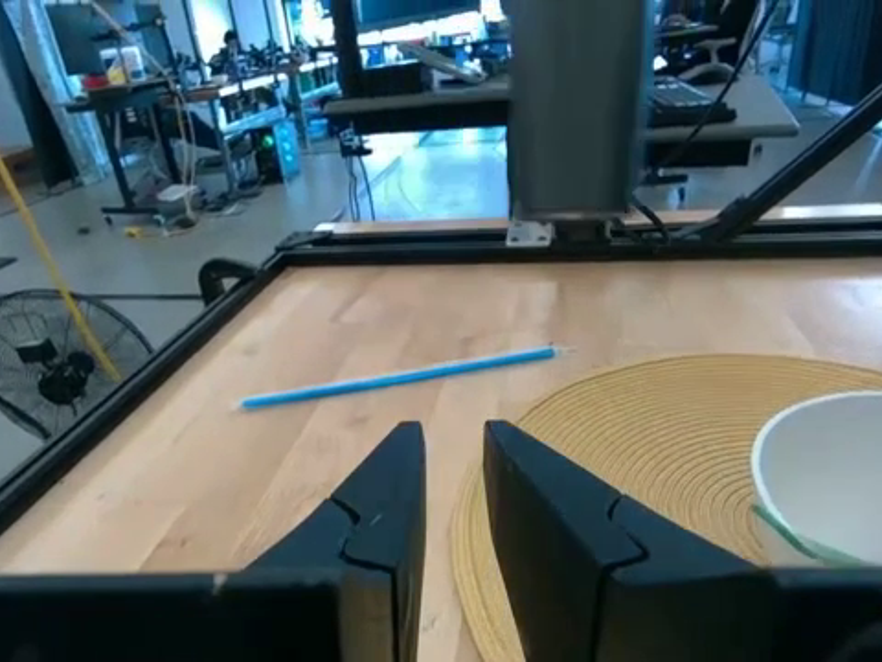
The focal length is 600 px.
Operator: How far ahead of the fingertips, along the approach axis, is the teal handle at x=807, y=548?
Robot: 0.076 m.
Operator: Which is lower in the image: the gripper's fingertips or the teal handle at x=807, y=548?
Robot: The teal handle at x=807, y=548 is lower in the image.
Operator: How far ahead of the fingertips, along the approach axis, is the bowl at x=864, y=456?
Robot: 0.156 m.
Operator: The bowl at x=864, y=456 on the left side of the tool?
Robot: no
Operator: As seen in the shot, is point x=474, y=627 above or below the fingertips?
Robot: Point x=474, y=627 appears below the fingertips in the shot.
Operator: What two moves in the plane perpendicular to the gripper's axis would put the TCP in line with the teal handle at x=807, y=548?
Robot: You'd move 0.138 m right and 0.088 m down.
